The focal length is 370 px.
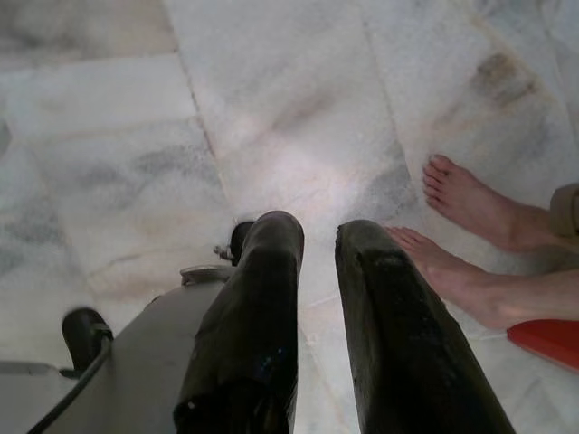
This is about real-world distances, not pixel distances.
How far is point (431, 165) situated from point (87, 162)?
600mm

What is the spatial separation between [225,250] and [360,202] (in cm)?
25.5

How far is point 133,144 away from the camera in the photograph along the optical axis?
62.3cm

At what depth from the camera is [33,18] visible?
1.991 feet

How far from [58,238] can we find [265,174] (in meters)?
0.37

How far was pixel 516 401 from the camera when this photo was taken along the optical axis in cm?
73.0

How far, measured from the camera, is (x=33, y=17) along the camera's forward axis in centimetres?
60.7

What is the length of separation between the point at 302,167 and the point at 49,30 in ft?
1.58

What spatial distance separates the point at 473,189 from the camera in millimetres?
634

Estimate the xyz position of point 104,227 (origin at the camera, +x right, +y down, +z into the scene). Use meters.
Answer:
(-0.315, 0.023, 0.628)

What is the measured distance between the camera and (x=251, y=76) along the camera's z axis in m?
0.63

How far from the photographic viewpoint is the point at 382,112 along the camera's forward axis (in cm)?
65.0

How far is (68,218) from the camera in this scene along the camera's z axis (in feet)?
2.03

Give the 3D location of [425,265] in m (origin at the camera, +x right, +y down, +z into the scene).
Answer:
(0.227, 0.085, 0.600)

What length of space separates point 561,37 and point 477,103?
19.9 centimetres

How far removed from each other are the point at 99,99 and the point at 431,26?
0.59 meters

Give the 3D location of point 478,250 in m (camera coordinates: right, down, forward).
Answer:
(0.358, 0.070, 0.684)

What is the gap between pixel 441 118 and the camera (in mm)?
658
